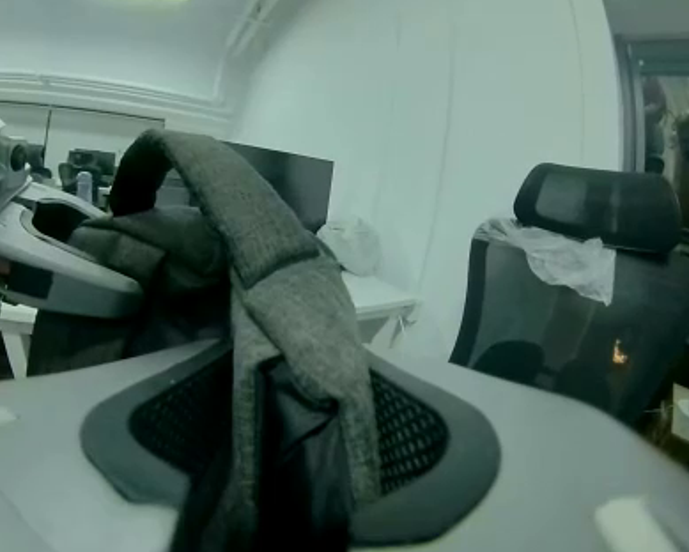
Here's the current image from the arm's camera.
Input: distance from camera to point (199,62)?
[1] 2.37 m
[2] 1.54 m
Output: [1]
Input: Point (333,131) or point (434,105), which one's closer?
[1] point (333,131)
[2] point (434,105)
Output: [2]
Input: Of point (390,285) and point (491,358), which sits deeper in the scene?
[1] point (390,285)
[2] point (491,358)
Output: [1]
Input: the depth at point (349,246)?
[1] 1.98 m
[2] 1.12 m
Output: [2]
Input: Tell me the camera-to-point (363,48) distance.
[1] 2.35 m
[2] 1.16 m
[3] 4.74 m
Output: [2]
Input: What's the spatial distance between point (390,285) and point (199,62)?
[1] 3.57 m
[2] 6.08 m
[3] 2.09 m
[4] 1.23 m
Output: [1]
